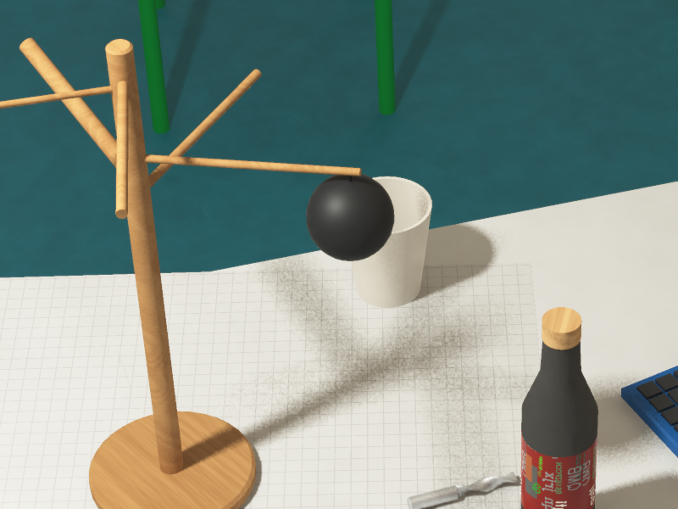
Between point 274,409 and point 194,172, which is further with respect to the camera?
point 194,172

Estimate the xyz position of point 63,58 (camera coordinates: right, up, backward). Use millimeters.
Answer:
(-483, 342, -4038)

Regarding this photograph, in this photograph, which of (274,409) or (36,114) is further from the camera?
(36,114)

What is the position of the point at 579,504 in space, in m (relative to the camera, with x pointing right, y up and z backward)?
(0.192, -0.199, -1.842)

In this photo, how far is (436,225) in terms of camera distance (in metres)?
3.63

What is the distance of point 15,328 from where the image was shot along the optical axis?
2.13 metres

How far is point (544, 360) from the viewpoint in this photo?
5.806ft

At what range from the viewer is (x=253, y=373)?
2.07 meters

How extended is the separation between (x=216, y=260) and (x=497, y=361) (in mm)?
1561

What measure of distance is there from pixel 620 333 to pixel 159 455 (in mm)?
441

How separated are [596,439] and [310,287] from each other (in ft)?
1.39

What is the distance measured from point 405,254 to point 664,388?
26.3cm

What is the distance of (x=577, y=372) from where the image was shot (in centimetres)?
177.4

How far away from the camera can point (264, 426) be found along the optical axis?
6.604 feet

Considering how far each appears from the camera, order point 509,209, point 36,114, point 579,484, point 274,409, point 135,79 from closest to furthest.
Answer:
point 135,79
point 579,484
point 274,409
point 509,209
point 36,114

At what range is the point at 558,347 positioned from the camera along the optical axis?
5.746ft

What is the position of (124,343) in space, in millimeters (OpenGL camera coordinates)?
(-196, -81, -2106)

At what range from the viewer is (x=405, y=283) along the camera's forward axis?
6.923 ft

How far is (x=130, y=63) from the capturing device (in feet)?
5.54

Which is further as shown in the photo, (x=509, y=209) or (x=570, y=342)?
(x=509, y=209)

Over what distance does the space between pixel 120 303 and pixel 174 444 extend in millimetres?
255

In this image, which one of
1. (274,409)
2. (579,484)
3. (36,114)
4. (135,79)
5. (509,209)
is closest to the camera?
(135,79)

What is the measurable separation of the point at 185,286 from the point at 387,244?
0.22m
